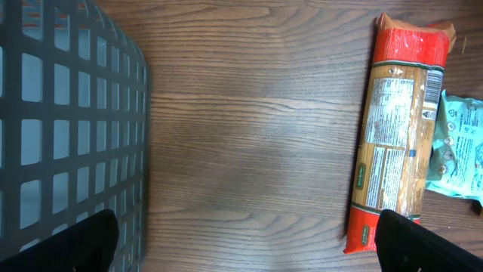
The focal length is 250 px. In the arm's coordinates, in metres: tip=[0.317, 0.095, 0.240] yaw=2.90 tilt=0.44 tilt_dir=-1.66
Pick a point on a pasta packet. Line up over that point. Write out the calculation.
Pasta packet: at (396, 128)
Spot straight below the gripper: (255, 157)
Error right in the image ≈ 0.170 m
Error up in the image ≈ 0.041 m
Image right, in the arm's axes = (cos(yaw), sin(yaw)) = (cos(2.90), sin(2.90)) = (-0.971, 0.239)
Image up, in the arm's axes = (-sin(yaw), cos(yaw)) = (-0.239, -0.971)
Move = error right × image right + error up × image up = 0.170 × (-0.971, 0.239) + 0.041 × (-0.239, -0.971) = (-0.175, 0.001) m
Target = tip + move = (0.317, 0.095) + (-0.175, 0.001) = (0.142, 0.096) m
Distance to move = √((-0.175)² + 0.001²) = 0.175 m
Already lined up (within 0.02 m)? 0.175 ≥ 0.02, so no
